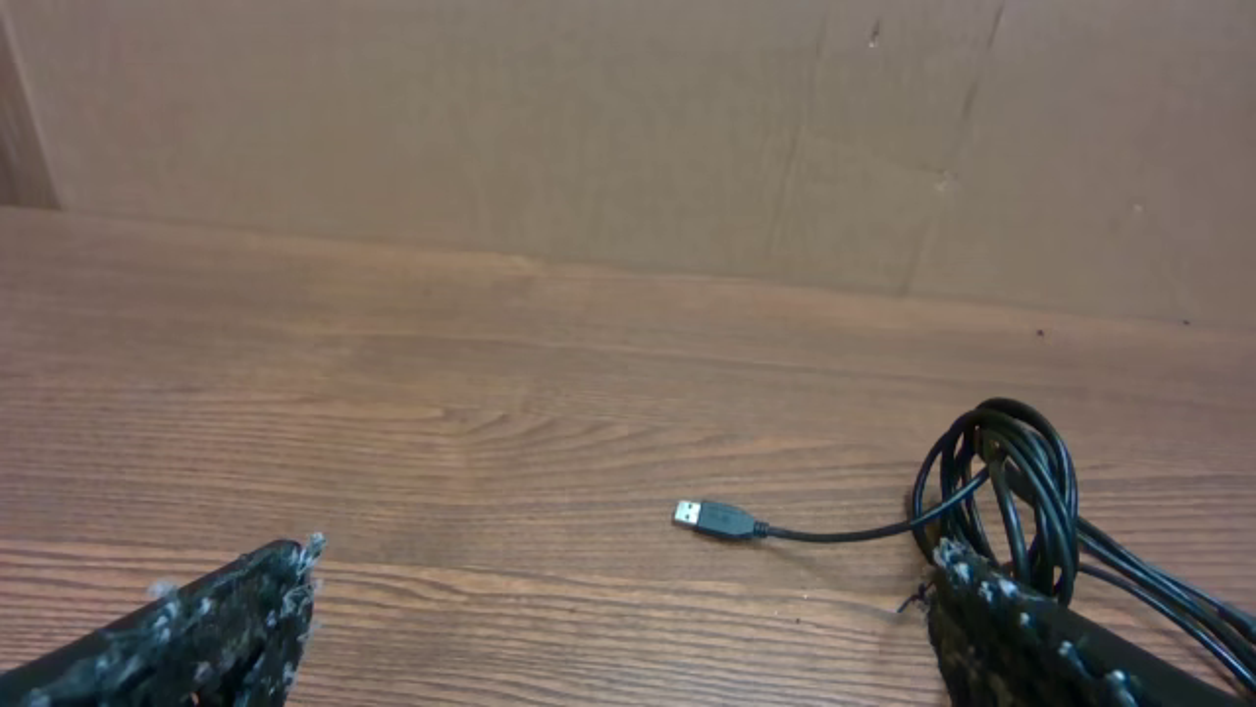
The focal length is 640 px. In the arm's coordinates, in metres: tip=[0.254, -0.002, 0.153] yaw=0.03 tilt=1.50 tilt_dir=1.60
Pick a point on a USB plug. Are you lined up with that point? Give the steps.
USB plug: at (711, 517)
Going straight down, the gripper lands: below the picture
Error right in the picture ≈ 0.060 m
Error up in the picture ≈ 0.178 m
Picture right, in the arm's axes = (cos(yaw), sin(yaw)) = (cos(0.03), sin(0.03)) = (1.000, 0.030)
Picture up, in the arm's axes = (-sin(yaw), cos(yaw)) = (-0.030, 1.000)
Move = error right · picture right + error up · picture up = 0.060 · (1.000, 0.030) + 0.178 · (-0.030, 1.000) = (0.055, 0.180) m
Goal = tip + move = (0.254, -0.002) + (0.055, 0.180) = (0.309, 0.178) m
Distance to move = √(0.055² + 0.180²) = 0.188 m
Lined up (within 0.02 m)? 0.188 ≥ 0.02, so no
